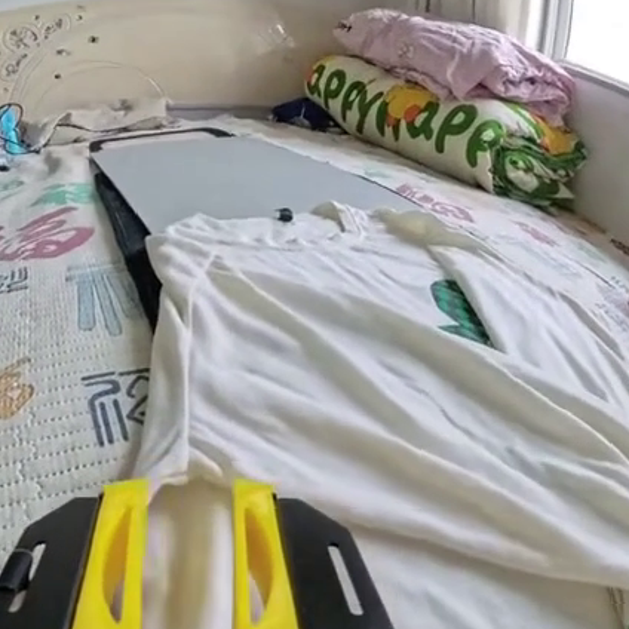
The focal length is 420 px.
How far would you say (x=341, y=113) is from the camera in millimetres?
2146

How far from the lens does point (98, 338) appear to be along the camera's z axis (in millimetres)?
382

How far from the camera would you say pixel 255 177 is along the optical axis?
3.181ft

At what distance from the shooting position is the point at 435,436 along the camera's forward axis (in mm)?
320

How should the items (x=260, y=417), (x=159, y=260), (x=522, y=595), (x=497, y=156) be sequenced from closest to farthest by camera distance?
(x=522, y=595) < (x=260, y=417) < (x=159, y=260) < (x=497, y=156)

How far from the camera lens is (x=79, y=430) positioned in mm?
279

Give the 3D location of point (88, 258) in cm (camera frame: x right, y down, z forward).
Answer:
(-31.1, -9.8, 55.6)

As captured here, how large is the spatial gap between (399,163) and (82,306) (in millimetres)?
1505

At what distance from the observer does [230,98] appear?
2387 mm

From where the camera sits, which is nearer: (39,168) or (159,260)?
(159,260)

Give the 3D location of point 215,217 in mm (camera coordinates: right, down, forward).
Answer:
(-150, -163, 687)

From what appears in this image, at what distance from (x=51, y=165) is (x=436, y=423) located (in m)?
1.411

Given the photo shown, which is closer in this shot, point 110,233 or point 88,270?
point 88,270

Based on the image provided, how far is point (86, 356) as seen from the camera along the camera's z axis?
0.356m

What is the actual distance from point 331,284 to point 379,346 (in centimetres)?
12.7

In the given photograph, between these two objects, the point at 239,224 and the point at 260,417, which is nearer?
the point at 260,417

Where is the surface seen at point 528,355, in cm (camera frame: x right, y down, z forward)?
(23.6, 2.7, 45.0)

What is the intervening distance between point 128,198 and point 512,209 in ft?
4.164

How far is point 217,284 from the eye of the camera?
481 millimetres

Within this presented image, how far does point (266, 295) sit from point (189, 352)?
143 millimetres

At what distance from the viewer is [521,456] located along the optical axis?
0.316m

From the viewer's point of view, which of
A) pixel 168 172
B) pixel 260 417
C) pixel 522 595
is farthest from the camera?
pixel 168 172

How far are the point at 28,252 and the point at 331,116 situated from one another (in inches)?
77.85
